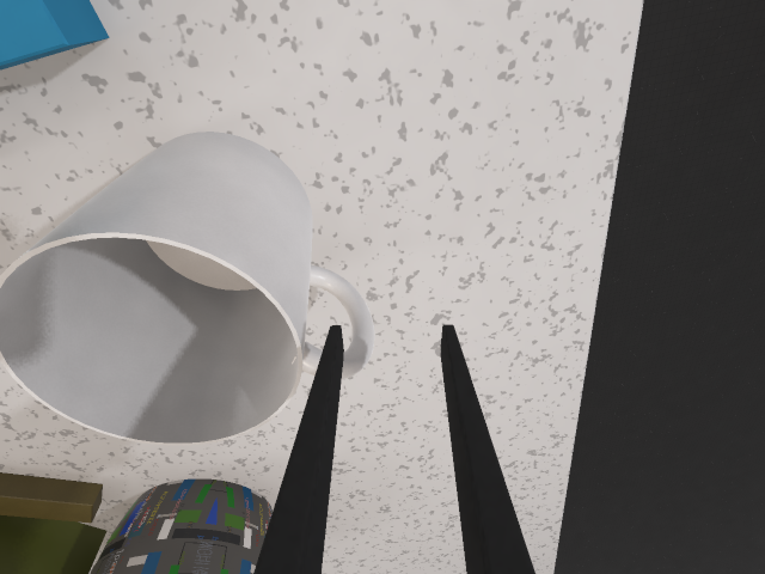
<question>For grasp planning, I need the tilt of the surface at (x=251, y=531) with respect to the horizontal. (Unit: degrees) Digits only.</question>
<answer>82</answer>
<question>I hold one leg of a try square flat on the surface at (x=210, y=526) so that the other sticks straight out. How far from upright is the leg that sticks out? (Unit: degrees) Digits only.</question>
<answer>83</answer>
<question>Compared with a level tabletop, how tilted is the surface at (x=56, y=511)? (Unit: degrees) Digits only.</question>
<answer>0</answer>
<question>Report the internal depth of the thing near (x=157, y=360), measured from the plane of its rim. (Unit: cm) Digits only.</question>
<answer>9</answer>
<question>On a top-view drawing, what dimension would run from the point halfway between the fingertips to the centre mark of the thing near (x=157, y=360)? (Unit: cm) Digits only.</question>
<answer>7</answer>
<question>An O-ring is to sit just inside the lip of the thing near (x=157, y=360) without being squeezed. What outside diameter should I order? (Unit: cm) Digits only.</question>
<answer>8</answer>
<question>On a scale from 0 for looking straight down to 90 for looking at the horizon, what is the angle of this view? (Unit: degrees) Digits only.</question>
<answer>36</answer>
